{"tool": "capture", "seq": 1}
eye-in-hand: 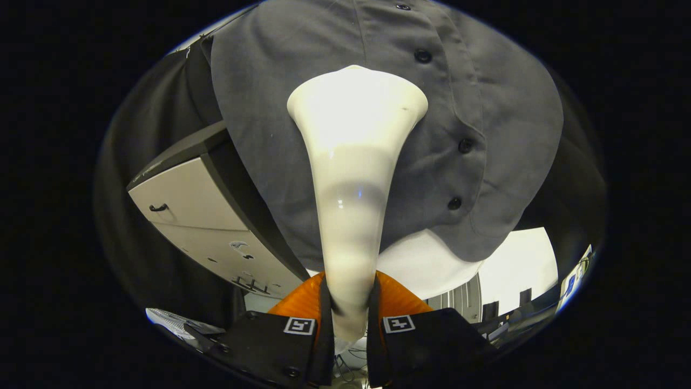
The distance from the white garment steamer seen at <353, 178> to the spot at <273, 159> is eight centimetres.
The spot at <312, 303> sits nine centimetres from the camera.
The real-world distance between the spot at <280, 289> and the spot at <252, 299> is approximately seventy centimetres.
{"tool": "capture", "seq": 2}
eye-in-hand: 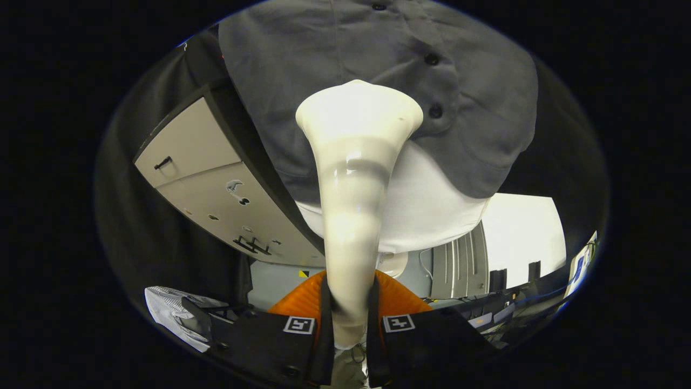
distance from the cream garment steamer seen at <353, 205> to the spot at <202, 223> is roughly seventy-two centimetres
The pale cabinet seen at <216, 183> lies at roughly thirty centimetres from the camera.
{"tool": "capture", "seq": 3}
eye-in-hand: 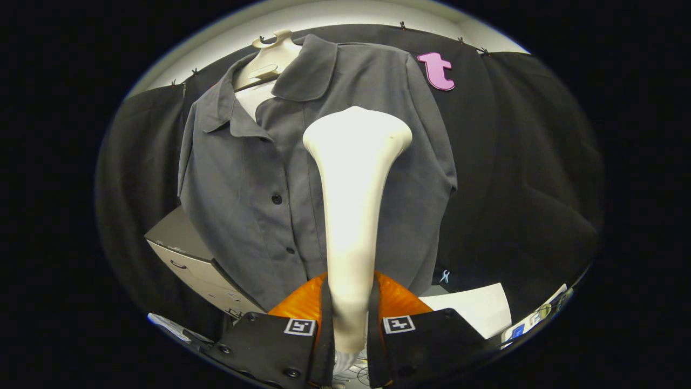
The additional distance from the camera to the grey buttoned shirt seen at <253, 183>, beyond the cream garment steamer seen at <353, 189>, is twelve centimetres.
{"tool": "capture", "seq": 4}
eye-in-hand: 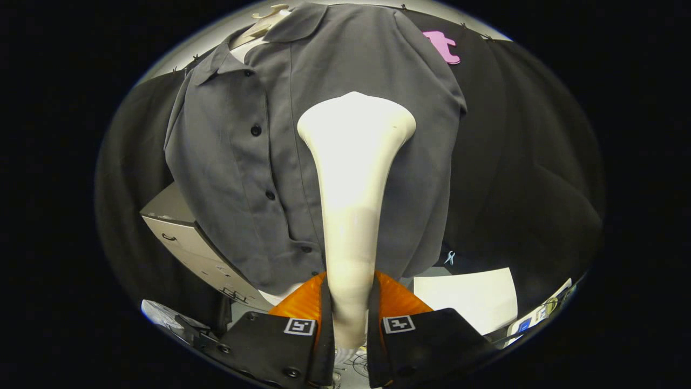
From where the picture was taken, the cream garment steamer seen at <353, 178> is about eleven centimetres away.
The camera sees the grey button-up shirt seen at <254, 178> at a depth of twenty-two centimetres.
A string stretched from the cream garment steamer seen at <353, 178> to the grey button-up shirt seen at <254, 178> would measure seventeen centimetres.
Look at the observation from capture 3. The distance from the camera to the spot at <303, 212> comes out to twenty-four centimetres.
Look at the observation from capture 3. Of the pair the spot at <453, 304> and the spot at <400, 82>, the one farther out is the spot at <453, 304>.
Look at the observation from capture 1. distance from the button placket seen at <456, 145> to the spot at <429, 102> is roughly five centimetres
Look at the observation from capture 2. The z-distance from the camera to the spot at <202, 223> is fifty-one centimetres.
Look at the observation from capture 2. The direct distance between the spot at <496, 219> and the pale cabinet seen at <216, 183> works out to eighty-two centimetres.
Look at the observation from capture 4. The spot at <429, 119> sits fifteen centimetres from the camera.
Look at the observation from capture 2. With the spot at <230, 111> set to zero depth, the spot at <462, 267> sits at thirty-nine centimetres.
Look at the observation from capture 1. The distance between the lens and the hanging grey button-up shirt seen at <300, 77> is ten centimetres.
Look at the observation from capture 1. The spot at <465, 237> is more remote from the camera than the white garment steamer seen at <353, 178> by ten centimetres.
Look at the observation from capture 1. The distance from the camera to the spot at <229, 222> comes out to twenty-three centimetres.
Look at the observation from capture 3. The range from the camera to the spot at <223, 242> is twenty-eight centimetres.
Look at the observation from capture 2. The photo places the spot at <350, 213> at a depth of eleven centimetres.
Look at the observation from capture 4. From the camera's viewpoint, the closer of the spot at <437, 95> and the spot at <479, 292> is the spot at <437, 95>.
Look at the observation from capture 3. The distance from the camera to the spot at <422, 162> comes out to twenty centimetres.
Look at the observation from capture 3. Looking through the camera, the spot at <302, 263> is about twenty-eight centimetres away.
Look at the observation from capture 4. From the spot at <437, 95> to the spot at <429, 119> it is three centimetres.
